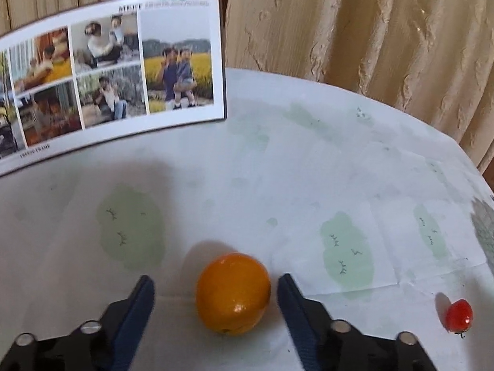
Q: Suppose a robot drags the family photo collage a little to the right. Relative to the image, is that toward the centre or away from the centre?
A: toward the centre
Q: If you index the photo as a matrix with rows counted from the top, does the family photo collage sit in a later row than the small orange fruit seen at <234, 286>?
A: no
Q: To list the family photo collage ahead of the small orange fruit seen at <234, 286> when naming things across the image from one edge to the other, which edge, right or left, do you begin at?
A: left
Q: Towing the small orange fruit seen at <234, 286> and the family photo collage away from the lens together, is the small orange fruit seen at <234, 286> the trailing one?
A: yes
